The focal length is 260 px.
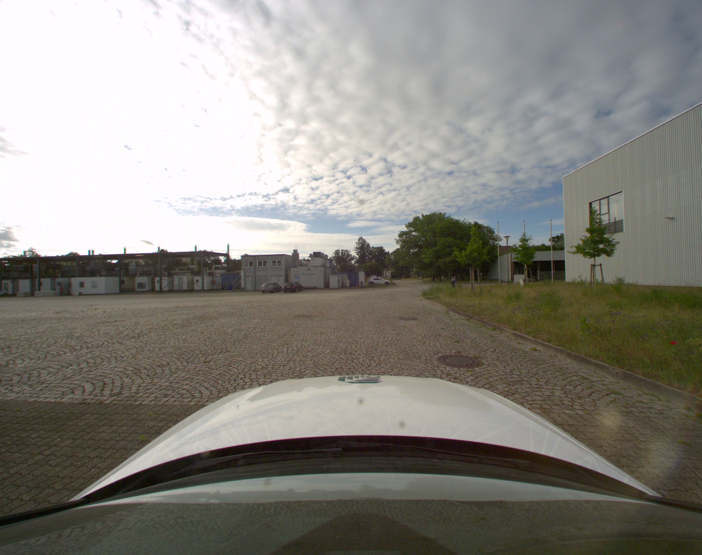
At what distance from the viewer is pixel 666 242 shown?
2323 centimetres

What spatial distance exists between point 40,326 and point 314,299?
13.4 m

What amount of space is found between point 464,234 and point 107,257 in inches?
2777

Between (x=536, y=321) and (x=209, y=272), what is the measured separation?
54345mm

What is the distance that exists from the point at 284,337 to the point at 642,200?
35.7 meters

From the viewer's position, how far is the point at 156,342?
6.48 metres

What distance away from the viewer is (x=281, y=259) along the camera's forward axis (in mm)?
43314

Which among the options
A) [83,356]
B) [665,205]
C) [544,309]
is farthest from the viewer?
[665,205]

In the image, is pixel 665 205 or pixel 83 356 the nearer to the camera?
pixel 83 356

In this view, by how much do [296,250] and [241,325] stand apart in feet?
118

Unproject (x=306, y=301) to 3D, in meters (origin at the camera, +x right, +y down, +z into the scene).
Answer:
(-3.47, 1.74, 18.29)

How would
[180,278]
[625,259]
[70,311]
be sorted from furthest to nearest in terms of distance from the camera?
[180,278] → [625,259] → [70,311]

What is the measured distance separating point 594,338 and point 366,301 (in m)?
13.8

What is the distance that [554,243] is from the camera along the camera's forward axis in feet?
107

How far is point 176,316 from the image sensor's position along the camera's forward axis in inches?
467

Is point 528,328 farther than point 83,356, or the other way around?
point 528,328

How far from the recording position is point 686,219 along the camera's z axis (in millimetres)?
21697

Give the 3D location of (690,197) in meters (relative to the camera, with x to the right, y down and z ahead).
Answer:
(27.19, -6.25, 21.36)

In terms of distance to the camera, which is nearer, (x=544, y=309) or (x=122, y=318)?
(x=544, y=309)

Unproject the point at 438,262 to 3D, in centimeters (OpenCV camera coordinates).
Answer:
(1934, -317, 6149)

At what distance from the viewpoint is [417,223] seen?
65.5m

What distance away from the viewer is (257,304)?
54.8 ft

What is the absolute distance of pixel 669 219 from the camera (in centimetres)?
2294
